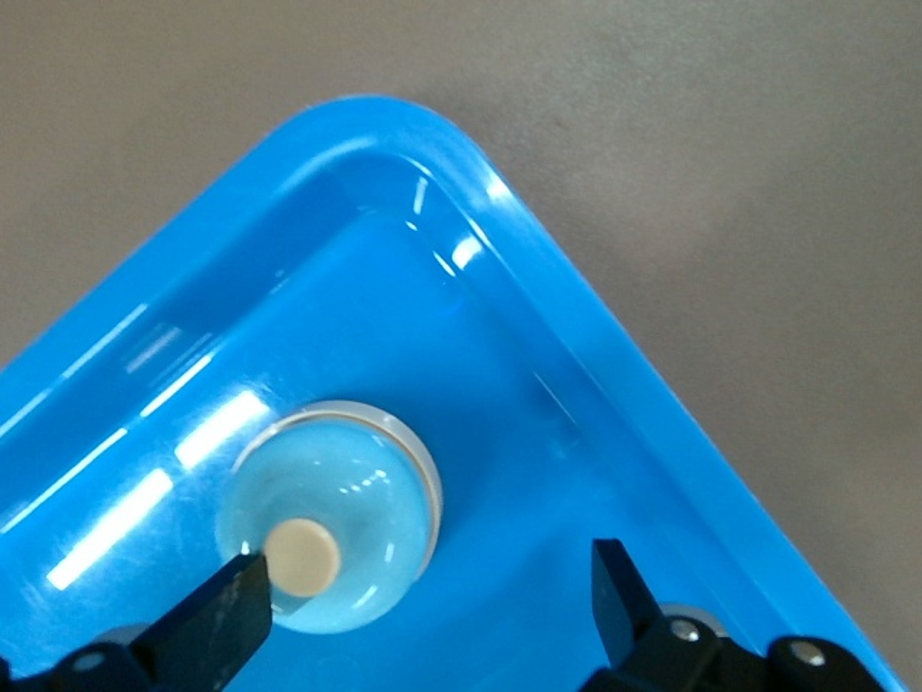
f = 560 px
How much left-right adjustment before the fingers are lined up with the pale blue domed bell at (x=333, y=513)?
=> Left by 23 mm
